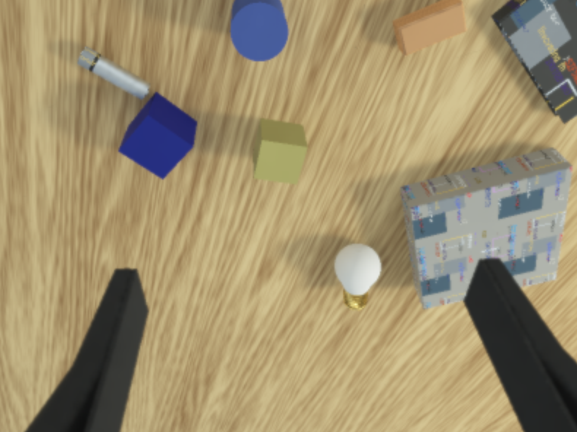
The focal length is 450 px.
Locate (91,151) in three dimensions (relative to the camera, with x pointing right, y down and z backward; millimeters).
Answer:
(-166, -55, -376)

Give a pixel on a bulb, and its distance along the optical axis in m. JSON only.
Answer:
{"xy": [357, 273], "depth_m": 0.437}

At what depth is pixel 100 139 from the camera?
37.0cm

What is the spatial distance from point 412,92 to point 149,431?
0.62 metres

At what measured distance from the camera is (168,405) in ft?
2.11

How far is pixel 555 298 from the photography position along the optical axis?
55.6 cm

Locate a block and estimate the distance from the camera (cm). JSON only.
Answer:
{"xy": [159, 136], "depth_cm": 32.9}

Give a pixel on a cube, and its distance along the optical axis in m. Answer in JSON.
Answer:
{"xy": [279, 151], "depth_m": 0.349}

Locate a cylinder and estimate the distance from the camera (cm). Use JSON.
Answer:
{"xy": [259, 24], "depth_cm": 28.1}

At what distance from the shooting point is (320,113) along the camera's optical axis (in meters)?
0.37

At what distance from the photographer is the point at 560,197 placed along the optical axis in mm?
408

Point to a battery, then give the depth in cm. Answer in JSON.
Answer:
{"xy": [113, 73], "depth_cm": 32.2}

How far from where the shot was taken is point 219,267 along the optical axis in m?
0.48

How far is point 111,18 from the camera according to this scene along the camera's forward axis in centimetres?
31.1

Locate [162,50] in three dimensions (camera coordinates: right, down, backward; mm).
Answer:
(-93, -122, -328)

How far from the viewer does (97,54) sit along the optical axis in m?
0.32
